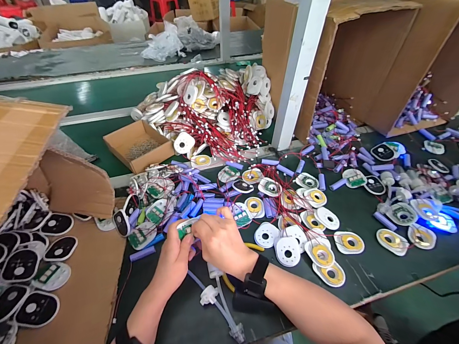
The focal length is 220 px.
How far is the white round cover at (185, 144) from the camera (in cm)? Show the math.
Edge pixels: (190, 135), (176, 152)
Actual size ~ 6.2 cm
Apparent size = sqrt((190 - 176)**2 + (152 - 135)**2) = 22 px
Distance = focal length * actual size / apparent size = 220 * 6.2 / 22 = 62.0 cm
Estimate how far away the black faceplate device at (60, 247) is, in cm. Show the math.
Edge pixels: (42, 258), (77, 239)
Actual size ~ 8.2 cm
Apparent size = sqrt((77 - 42)**2 + (258 - 239)**2) = 40 px
Distance = focal length * actual size / apparent size = 220 * 8.2 / 40 = 45.1 cm
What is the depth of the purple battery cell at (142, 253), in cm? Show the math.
Edge pixels: (129, 259), (155, 248)
Actual size ~ 5.8 cm
Apparent size = sqrt((155 - 129)**2 + (259 - 248)**2) = 28 px
Distance = focal length * actual size / apparent size = 220 * 5.8 / 28 = 45.6 cm
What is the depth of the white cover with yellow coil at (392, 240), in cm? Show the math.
Edge pixels: (376, 231), (407, 250)
Actual size ~ 7.9 cm
Apparent size = sqrt((407 - 376)**2 + (250 - 231)**2) = 36 px
Distance = focal length * actual size / apparent size = 220 * 7.9 / 36 = 48.3 cm
